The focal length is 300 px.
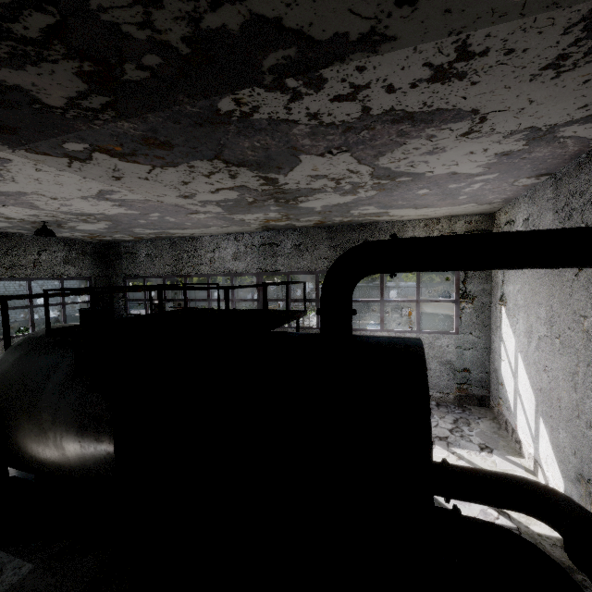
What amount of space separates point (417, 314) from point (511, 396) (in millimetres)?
3806

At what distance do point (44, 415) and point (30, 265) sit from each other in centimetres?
1042

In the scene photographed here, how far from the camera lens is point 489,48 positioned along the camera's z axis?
274 centimetres

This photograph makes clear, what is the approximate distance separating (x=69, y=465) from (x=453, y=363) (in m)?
11.4

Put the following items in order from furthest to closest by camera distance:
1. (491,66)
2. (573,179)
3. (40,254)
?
(40,254) > (573,179) > (491,66)

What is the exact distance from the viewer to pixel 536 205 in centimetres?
707

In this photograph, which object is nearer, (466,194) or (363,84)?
(363,84)

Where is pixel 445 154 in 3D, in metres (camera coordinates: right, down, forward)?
(2.61, -2.46, 5.16)

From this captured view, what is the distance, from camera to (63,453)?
17.7ft

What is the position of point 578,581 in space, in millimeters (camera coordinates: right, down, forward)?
(4412, 4455, 4621)

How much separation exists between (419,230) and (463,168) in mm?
5303

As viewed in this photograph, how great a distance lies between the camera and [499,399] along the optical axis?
9586 mm

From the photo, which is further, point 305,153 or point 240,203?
point 240,203

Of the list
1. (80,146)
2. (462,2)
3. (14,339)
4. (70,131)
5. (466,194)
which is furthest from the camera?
(14,339)

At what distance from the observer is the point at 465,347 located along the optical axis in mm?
10773

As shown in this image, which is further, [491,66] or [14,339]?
[14,339]

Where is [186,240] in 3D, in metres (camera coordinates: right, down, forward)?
(-5.33, -2.72, 14.38)

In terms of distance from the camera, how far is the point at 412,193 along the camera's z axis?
24.9 feet

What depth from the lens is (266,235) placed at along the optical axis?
1301 centimetres

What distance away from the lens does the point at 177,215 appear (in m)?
9.45

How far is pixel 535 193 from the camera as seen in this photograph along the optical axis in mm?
7117

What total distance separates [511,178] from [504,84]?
4128 mm

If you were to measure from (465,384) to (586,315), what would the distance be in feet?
21.2
